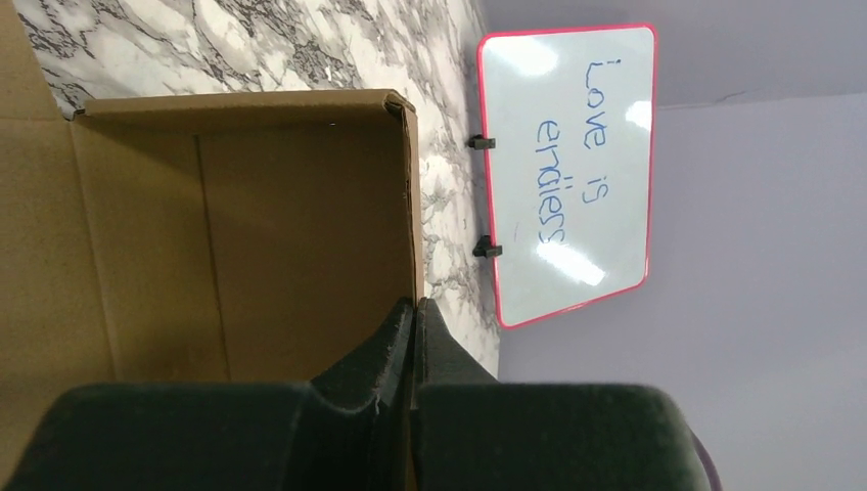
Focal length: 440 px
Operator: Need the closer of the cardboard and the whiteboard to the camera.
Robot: The cardboard, I think.
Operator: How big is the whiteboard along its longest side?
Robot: I make the whiteboard about 41.4 cm.
